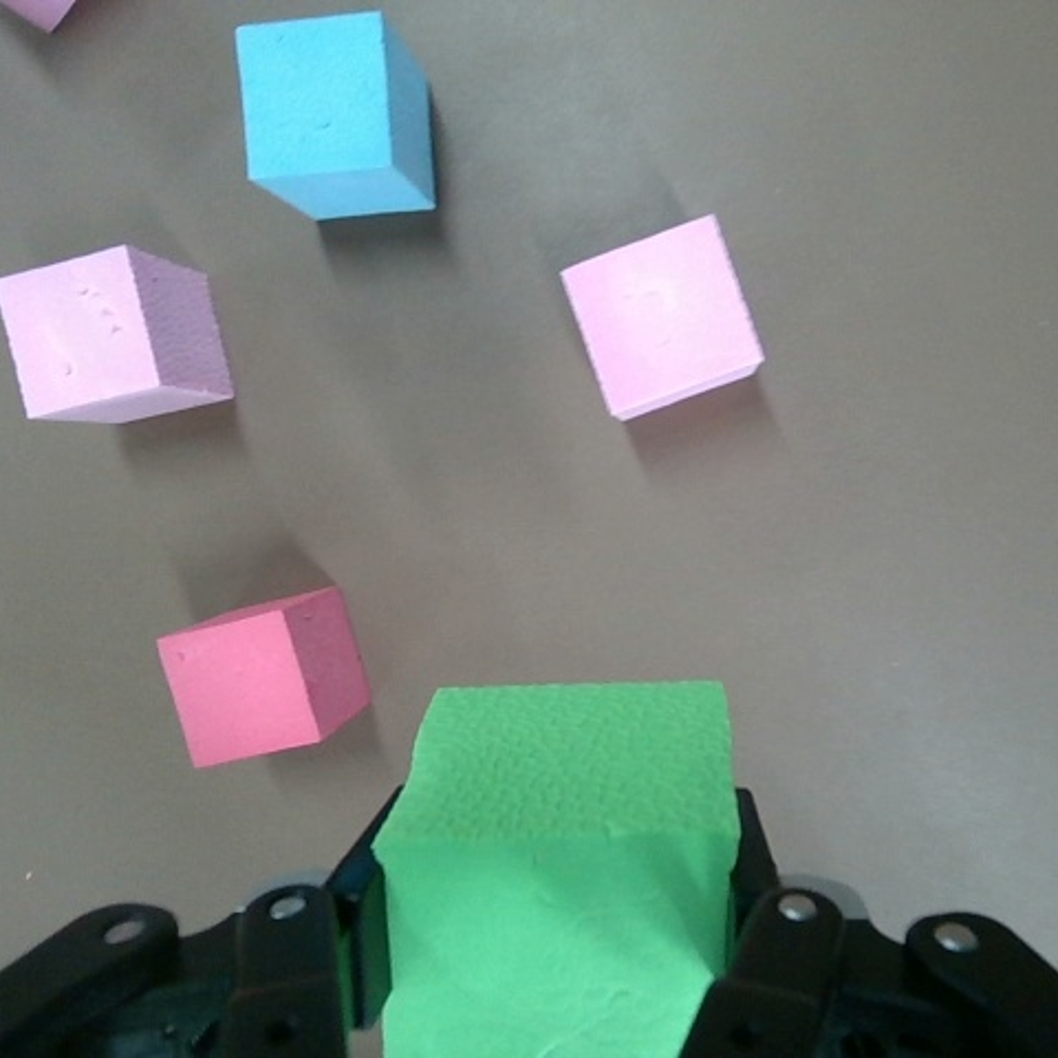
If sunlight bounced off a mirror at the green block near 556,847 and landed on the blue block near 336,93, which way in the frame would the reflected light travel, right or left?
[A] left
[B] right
[A] left
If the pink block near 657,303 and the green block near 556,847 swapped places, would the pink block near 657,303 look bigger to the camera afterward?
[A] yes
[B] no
[A] yes
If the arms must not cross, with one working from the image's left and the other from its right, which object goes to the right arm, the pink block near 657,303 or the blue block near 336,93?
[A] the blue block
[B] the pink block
[B] the pink block
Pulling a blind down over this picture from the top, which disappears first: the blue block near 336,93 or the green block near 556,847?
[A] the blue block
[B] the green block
[A] the blue block
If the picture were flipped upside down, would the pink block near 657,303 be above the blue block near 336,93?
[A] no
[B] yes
[B] yes
